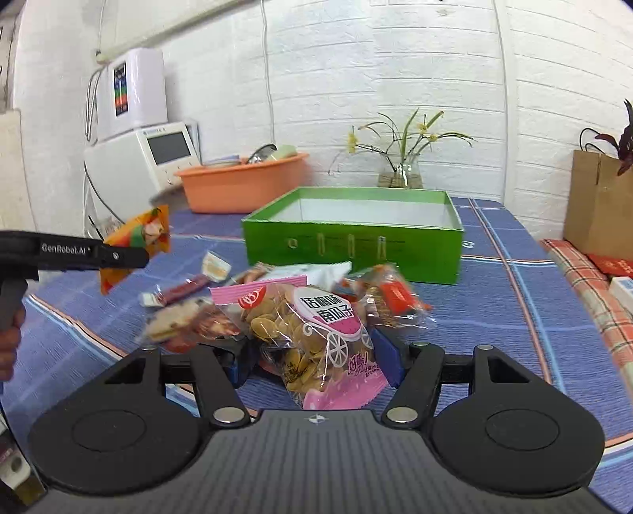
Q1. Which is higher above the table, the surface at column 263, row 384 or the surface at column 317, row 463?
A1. surface at column 317, row 463

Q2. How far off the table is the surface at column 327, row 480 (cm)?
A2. 12.9

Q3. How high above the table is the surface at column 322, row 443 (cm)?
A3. 12.7

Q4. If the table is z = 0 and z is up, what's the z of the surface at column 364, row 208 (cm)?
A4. 3.2

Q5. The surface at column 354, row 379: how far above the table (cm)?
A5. 8.1

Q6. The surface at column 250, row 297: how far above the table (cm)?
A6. 11.2

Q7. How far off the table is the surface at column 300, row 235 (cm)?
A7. 5.3

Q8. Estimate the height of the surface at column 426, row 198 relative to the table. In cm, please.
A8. 5.5

